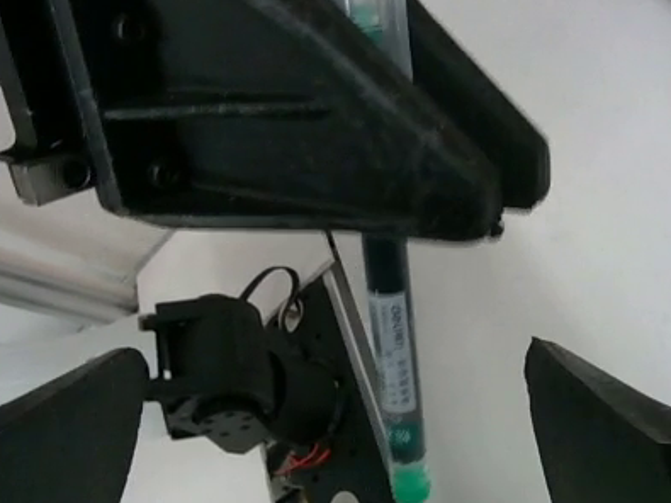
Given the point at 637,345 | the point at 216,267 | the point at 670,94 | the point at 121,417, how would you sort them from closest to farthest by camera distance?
the point at 121,417 < the point at 637,345 < the point at 670,94 < the point at 216,267

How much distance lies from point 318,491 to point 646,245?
0.280 metres

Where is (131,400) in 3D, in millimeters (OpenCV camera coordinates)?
(-43, 31, 141)

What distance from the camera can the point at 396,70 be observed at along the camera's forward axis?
0.376 ft

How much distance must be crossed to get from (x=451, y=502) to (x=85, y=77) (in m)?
0.349

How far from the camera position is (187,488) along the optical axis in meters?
0.600

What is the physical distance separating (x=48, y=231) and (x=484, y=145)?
0.694 metres

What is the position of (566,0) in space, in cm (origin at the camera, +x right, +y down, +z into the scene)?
(15.8, -17.1, 45.7)

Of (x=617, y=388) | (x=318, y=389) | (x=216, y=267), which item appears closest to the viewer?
(x=617, y=388)

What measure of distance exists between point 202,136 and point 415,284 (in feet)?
1.159

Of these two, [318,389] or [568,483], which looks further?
[318,389]

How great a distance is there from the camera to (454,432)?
417 mm

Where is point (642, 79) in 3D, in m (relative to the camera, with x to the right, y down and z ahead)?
(0.184, -0.103, 0.396)

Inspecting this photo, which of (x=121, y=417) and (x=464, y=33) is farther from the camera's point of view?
(x=464, y=33)

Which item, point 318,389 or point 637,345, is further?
point 318,389

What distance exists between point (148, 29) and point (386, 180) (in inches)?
2.35

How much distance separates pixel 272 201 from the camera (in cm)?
13.6

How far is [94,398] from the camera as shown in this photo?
0.122 meters

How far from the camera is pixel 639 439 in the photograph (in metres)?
0.088

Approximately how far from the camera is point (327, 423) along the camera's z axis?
0.473 metres

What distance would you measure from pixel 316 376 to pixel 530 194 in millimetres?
366

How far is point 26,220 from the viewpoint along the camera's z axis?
0.709 meters

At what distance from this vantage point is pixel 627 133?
0.393m
